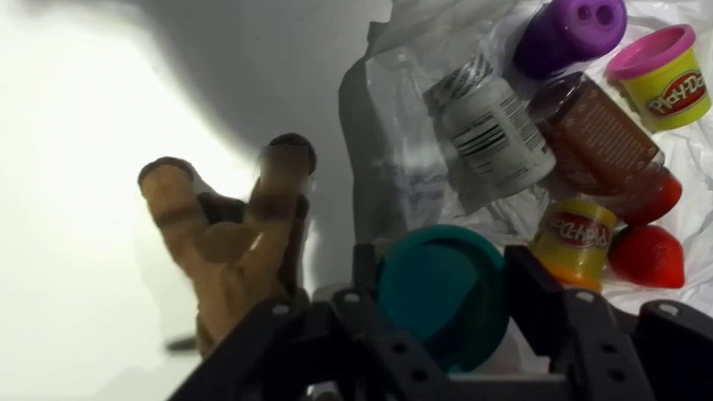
deeper object, pixel (x=378, y=235) vs the white bottle located at (x=496, y=137): pixel (x=378, y=235)
measured distance the white bottle located at (x=496, y=137) to pixel (x=368, y=277): 17.0 cm
measured depth of pixel (x=510, y=379): 9.6 cm
